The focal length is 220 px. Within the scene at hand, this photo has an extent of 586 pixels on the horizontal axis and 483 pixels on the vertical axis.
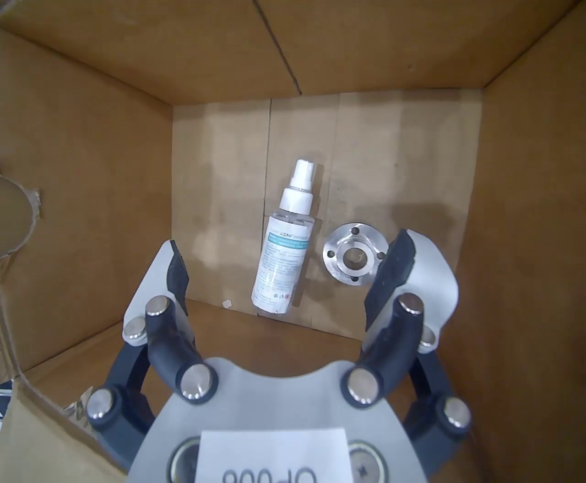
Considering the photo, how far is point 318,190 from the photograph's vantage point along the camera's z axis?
0.643 feet

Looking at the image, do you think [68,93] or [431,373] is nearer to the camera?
[431,373]

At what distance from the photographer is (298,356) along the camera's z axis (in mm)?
181

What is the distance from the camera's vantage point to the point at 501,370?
0.332ft

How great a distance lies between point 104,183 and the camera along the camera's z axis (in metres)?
0.179

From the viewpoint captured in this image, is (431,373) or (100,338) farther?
(100,338)

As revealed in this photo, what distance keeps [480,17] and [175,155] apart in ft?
0.863

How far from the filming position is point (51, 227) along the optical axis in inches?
5.79

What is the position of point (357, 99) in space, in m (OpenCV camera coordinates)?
(0.061, -0.110, 0.174)

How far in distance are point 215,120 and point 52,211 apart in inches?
6.12

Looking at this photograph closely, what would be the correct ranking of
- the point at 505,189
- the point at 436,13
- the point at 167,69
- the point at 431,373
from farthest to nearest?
1. the point at 167,69
2. the point at 505,189
3. the point at 436,13
4. the point at 431,373

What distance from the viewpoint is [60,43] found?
0.408ft

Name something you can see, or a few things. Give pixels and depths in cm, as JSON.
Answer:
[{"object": "spray bottle", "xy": [285, 249], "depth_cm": 18.0}, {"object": "flange", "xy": [352, 258], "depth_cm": 17.7}]

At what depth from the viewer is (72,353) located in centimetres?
15.5

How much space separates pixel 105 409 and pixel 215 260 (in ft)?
0.608

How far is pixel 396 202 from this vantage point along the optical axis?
176mm

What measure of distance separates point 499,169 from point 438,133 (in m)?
0.052

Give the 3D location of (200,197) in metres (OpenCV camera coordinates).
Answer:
(-0.090, -0.039, 0.237)
